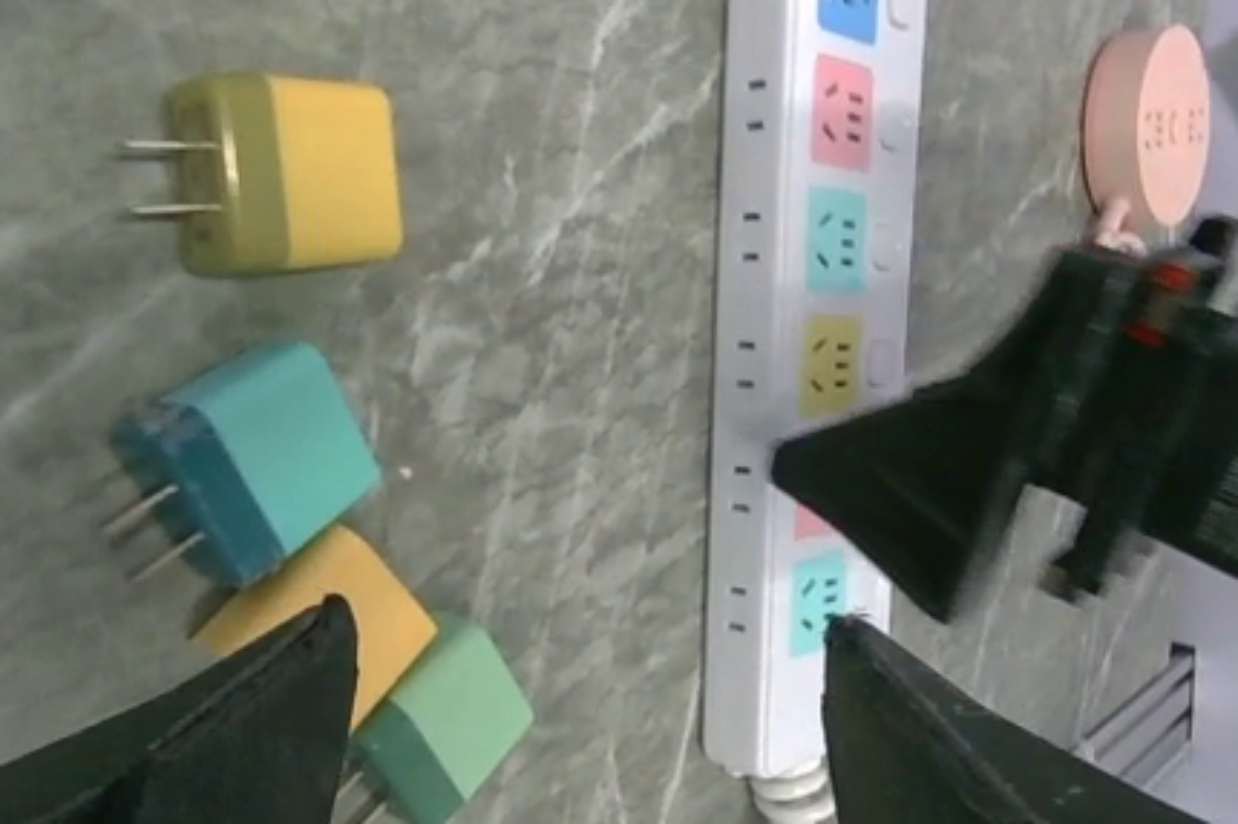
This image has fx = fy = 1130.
<question>Taking x to grow rightward, would the offset dx = x_centre - x_object for the yellow outlet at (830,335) be positive or negative?
Options: negative | positive</question>
<answer>negative</answer>
<question>In the camera image, which way does the gripper travel when it goes straight from the yellow plug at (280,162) over to the yellow outlet: right or left?
Options: left | right</question>
<answer>right</answer>
<question>If a marble started at the yellow plug and rolled straight toward the right edge of the photo, would it cross the photo's centre line?
Options: no | yes</question>
<answer>yes</answer>
